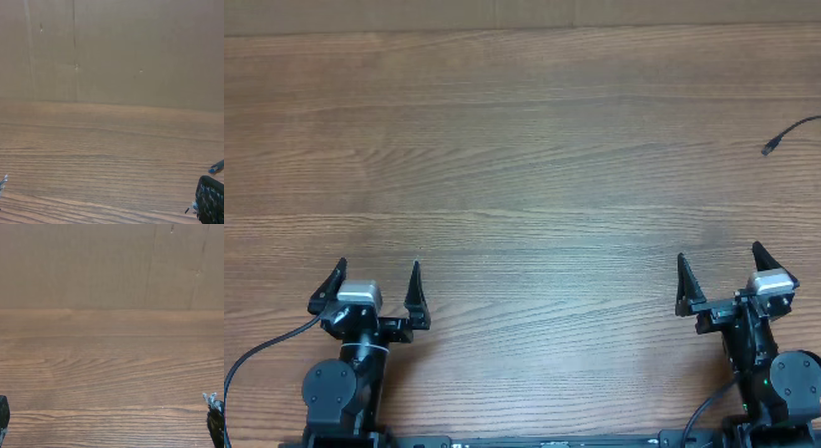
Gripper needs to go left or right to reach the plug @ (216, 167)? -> Right
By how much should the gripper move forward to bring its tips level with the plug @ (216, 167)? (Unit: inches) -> About 8.7 in
